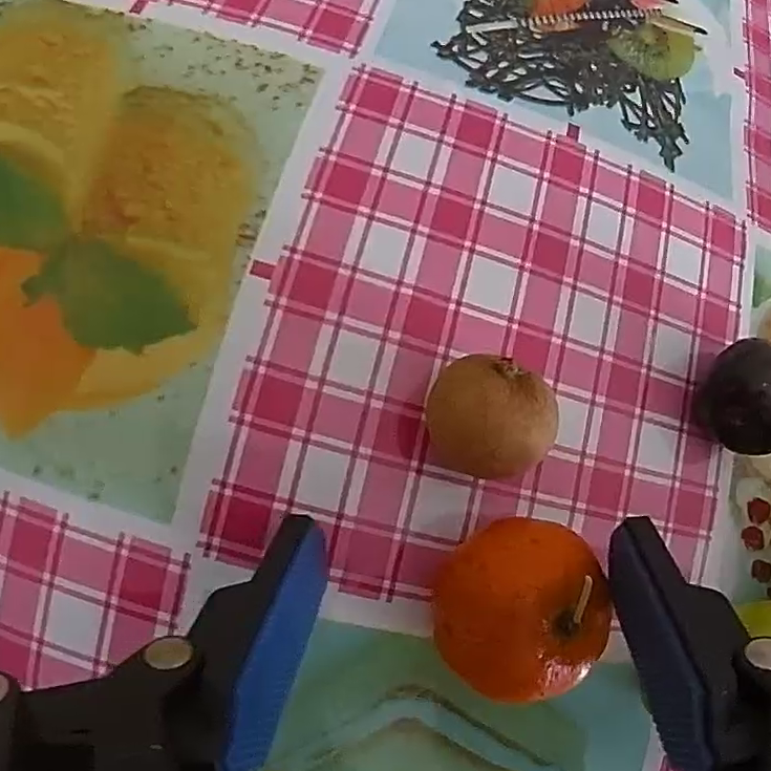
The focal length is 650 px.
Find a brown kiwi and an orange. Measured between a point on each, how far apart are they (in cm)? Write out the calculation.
Brown kiwi: at (492, 418), depth ≈ 12.3 cm
Orange: at (521, 602), depth ≈ 11.0 cm
Difference across the image ≈ 3.3 cm
Depth difference = 12.3 - 11.0 = 1.3 cm
Distance = √(difference across the image² + depth difference²) = √(3.3² + 1.3²) = 3.5 cm
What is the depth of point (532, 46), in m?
0.17
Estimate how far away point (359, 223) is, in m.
0.14
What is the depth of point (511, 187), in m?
0.16
